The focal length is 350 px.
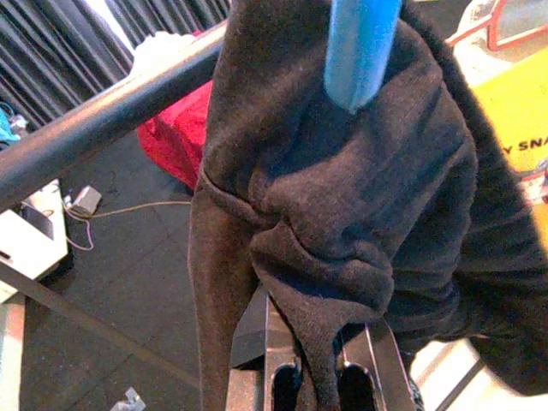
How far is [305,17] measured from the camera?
0.231 feet

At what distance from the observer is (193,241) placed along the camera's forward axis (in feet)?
0.35

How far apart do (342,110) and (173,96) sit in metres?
0.11

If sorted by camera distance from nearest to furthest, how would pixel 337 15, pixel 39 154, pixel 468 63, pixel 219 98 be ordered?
pixel 337 15
pixel 219 98
pixel 39 154
pixel 468 63

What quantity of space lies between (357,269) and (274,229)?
20 mm

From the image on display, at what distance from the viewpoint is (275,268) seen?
0.254 ft

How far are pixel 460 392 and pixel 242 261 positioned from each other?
2.760ft

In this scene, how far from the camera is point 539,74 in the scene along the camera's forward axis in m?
0.32

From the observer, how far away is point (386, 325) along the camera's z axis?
7.5 cm

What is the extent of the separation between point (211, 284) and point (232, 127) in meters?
0.05

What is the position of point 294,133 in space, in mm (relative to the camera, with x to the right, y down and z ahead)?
(5, -16, 78)

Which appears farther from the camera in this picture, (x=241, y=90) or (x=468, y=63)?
(x=468, y=63)

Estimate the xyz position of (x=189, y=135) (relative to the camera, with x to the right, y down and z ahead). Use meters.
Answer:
(-0.272, -0.215, 1.097)

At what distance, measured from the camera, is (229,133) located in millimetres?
85

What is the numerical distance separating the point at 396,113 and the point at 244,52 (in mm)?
36

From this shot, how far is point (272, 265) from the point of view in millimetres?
78

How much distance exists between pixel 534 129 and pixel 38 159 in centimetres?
42.3

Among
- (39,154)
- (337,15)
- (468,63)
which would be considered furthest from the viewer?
(468,63)

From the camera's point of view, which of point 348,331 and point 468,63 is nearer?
point 348,331

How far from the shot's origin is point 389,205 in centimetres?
8.0

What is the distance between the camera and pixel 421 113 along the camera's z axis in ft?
0.25

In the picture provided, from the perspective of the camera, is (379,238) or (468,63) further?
(468,63)

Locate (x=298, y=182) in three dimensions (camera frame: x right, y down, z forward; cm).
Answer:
(0.5, -0.4, 7.4)
